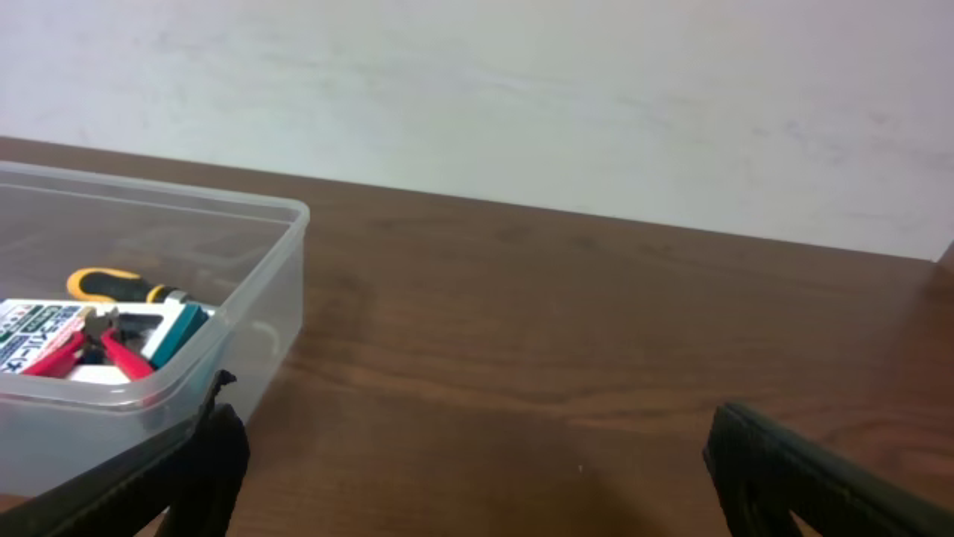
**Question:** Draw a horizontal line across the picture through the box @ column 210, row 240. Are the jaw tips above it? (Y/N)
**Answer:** N

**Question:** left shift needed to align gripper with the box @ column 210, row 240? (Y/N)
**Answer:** Y

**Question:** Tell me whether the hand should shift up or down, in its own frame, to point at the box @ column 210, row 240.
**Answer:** down

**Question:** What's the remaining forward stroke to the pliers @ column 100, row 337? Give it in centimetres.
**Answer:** about 17.1 cm

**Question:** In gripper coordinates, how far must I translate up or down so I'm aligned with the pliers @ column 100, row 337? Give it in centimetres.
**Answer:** down: 8.8 cm

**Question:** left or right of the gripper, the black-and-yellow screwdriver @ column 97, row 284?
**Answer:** left

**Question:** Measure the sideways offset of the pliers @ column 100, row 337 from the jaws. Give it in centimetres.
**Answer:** left: 22.5 cm

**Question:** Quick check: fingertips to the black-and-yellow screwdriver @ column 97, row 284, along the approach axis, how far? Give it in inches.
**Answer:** about 9.1 in

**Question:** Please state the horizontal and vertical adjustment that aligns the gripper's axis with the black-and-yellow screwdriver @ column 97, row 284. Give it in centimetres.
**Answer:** left: 26.9 cm, down: 8.2 cm

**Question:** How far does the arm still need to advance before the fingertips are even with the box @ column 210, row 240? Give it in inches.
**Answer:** about 9.9 in

